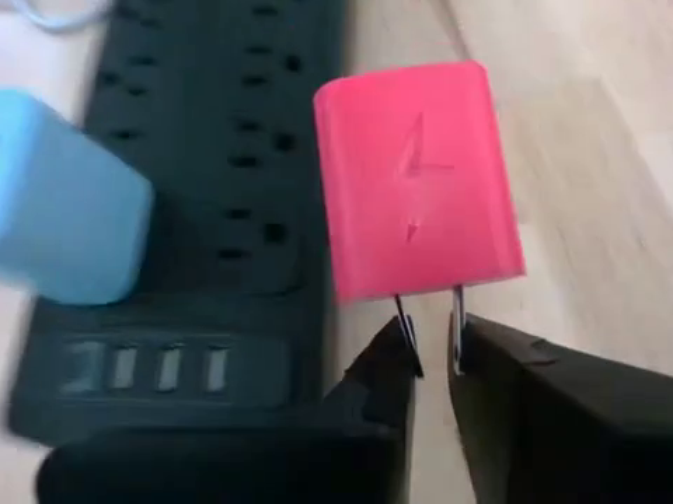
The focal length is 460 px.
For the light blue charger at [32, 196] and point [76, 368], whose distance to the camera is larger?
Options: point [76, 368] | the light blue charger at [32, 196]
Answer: point [76, 368]
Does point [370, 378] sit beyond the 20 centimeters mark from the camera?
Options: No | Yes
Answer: No
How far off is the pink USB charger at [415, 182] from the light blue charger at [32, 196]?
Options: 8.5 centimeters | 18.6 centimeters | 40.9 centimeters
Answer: 8.5 centimeters
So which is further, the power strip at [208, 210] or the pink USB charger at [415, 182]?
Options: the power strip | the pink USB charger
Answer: the power strip
